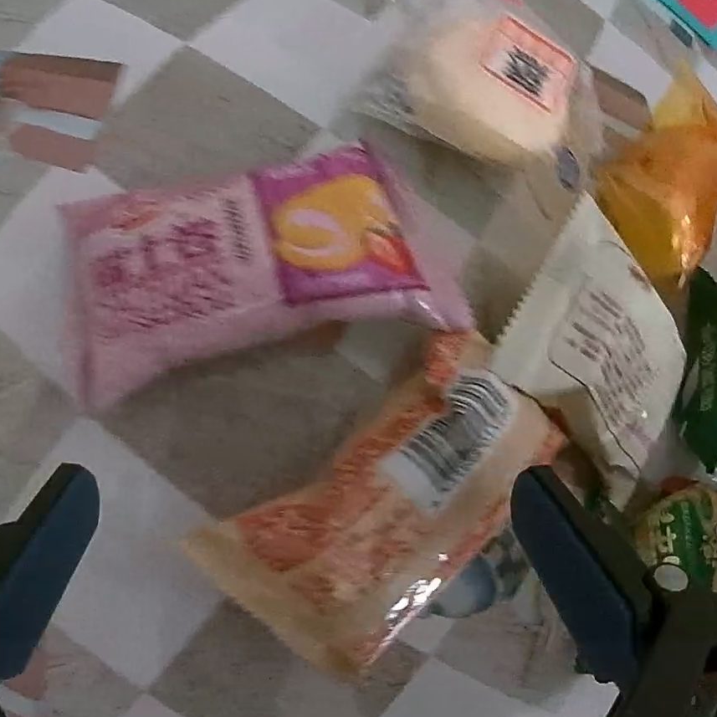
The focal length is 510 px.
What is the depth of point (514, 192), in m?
0.176
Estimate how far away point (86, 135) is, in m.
0.163
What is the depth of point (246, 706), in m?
0.127
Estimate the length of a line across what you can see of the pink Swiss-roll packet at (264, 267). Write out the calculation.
True size ≈ 9.9 cm
Opposite edges: (69, 310), (429, 231)
Size in pixels = √((429 − 69)² + (310 − 231)²) = 369 px
